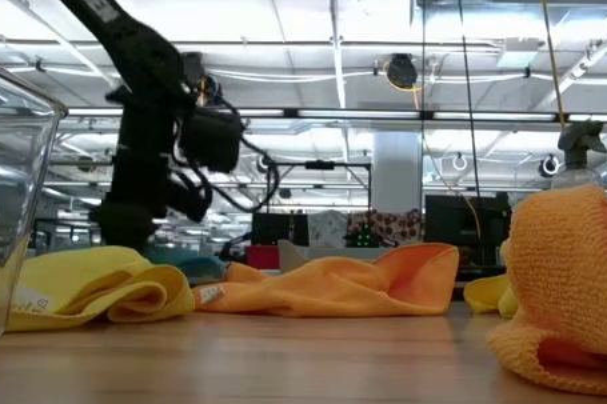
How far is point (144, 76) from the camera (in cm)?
47.9
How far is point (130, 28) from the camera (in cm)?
48.1
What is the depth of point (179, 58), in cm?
49.9
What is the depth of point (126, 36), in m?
0.47
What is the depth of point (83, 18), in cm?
48.8
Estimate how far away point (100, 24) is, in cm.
47.4
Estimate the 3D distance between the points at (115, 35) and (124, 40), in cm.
1.3
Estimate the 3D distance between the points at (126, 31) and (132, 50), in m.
0.02
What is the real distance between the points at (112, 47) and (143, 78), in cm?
5.1
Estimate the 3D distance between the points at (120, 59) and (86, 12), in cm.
5.6
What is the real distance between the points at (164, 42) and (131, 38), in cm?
3.4
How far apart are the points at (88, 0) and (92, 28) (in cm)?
3.2
